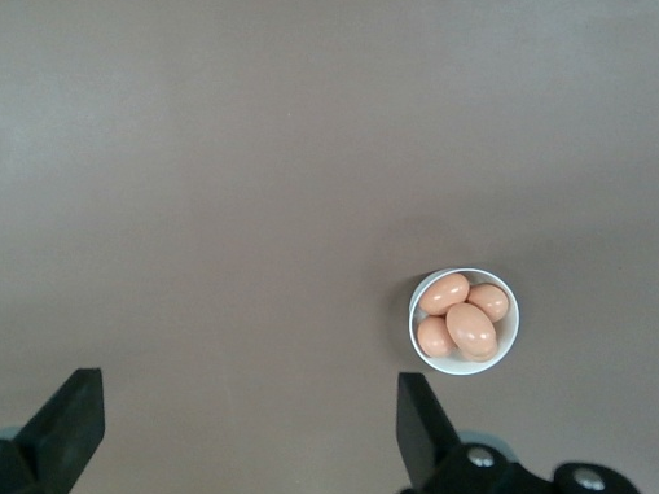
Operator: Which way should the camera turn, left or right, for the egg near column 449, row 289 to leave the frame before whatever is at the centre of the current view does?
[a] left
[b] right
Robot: [a] left
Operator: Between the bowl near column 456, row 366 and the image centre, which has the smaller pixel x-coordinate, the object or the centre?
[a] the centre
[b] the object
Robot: [a] the centre
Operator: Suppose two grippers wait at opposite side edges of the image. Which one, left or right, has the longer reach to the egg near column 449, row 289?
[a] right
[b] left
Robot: [b] left
